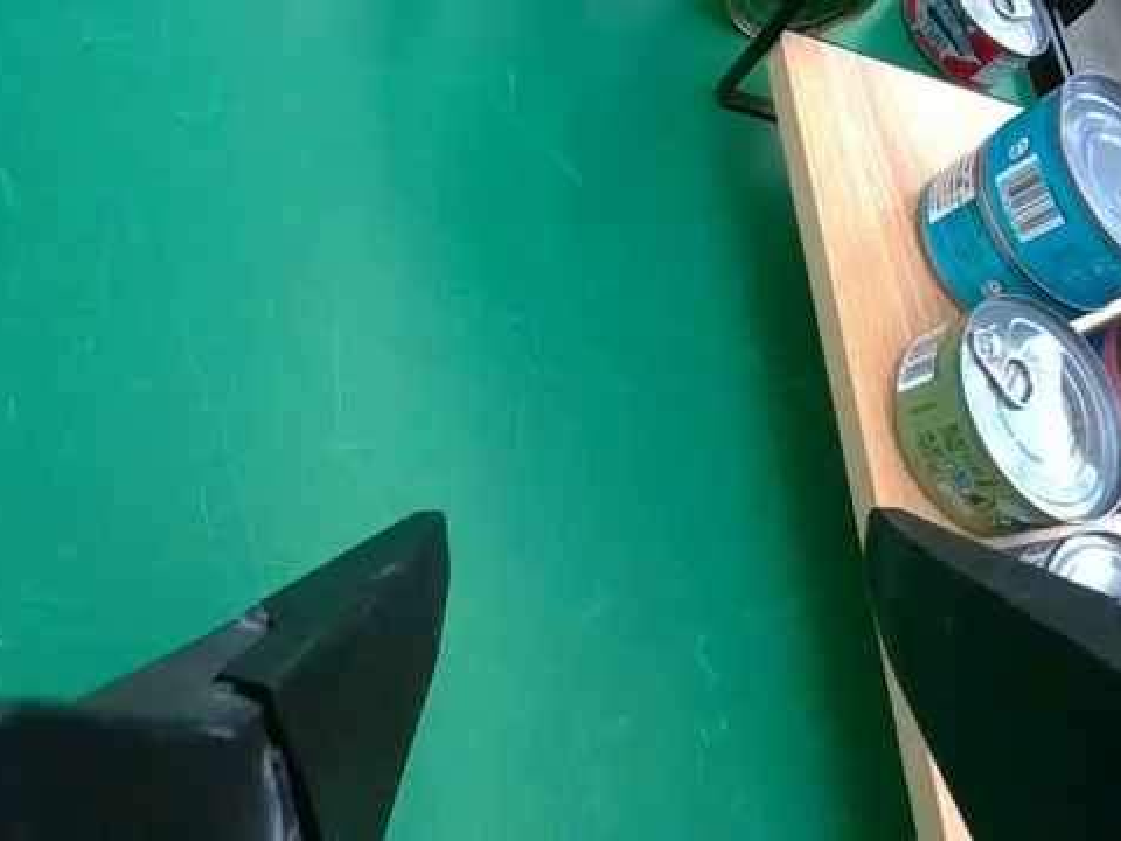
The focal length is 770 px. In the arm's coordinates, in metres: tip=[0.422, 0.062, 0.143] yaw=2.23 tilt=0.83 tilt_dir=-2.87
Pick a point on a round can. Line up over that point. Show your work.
Round can: pixel (1073, 195)
Going straight down, the gripper lands at: (436, 642)
Offset right in the image ~ 0.192 m
Offset up in the image ~ 0.148 m
Image right, in the arm's axes = (cos(yaw), sin(yaw)) = (cos(2.23), sin(2.23)) = (-0.612, 0.790)
Image up, in the arm's axes = (-sin(yaw), cos(yaw)) = (-0.790, -0.612)
Move = offset right * image right + offset up * image up = 0.192 * (-0.612, 0.790) + 0.148 * (-0.790, -0.612) = (-0.234, 0.061) m
Goal = tip + move = (0.422, 0.062) + (-0.234, 0.061) = (0.188, 0.123) m
Length of the move = sqrt((-0.234)**2 + 0.061**2) = 0.242 m
Lined up already (within 0.02 m)? 0.242 >= 0.02, so no
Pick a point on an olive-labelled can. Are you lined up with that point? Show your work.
Olive-labelled can: pixel (1010, 431)
Going straight down, the gripper lands at: (436, 642)
Offset right in the image ~ 0.177 m
Offset up in the image ~ 0.069 m
Image right, in the arm's axes = (cos(yaw), sin(yaw)) = (cos(2.23), sin(2.23)) = (-0.612, 0.790)
Image up, in the arm's axes = (-sin(yaw), cos(yaw)) = (-0.790, -0.612)
Move = offset right * image right + offset up * image up = 0.177 * (-0.612, 0.790) + 0.069 * (-0.790, -0.612) = (-0.163, 0.098) m
Goal = tip + move = (0.422, 0.062) + (-0.163, 0.098) = (0.259, 0.160) m
Length of the move = sqrt((-0.163)**2 + 0.098**2) = 0.190 m
Lined up (within 0.02 m)? 0.190 >= 0.02, so no
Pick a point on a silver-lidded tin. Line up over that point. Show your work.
Silver-lidded tin: pixel (1091, 559)
Going straight down, the gripper lands at: (436, 642)
Offset right in the image ~ 0.204 m
Offset up in the image ~ 0.028 m
Image right, in the arm's axes = (cos(yaw), sin(yaw)) = (cos(2.23), sin(2.23)) = (-0.612, 0.790)
Image up, in the arm's axes = (-sin(yaw), cos(yaw)) = (-0.790, -0.612)
Move = offset right * image right + offset up * image up = 0.204 * (-0.612, 0.790) + 0.028 * (-0.790, -0.612) = (-0.147, 0.144) m
Goal = tip + move = (0.422, 0.062) + (-0.147, 0.144) = (0.275, 0.206) m
Length of the move = sqrt((-0.147)**2 + 0.144**2) = 0.206 m
Lined up already (within 0.02 m)? 0.206 >= 0.02, so no
